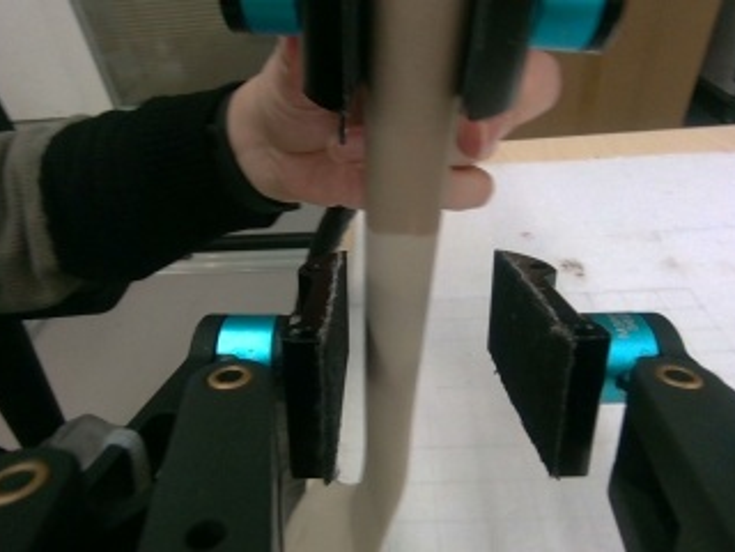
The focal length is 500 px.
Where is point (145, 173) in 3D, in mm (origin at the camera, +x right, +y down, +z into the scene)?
(-119, -55, 267)

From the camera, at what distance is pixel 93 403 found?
1.145m

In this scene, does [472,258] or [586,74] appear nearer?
[472,258]

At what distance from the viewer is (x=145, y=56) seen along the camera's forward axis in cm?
194.6

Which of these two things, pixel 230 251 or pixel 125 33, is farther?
pixel 125 33

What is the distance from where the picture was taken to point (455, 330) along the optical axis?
1.108ft

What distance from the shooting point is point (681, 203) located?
0.434 m

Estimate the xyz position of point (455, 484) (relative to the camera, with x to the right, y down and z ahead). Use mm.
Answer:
(45, 106, 253)

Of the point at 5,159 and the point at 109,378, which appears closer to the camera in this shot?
the point at 5,159

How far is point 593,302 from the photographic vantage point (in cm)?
34.7

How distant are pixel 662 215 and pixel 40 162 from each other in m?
0.463

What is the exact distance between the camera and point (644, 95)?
1.736 metres

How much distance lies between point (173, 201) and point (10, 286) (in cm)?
14.3

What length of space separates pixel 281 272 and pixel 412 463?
1.230m

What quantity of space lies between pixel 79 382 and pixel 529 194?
3.829ft

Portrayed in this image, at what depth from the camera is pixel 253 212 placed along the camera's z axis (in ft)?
0.890

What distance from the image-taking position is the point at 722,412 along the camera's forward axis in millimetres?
64

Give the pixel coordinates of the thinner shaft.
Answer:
(400, 346)
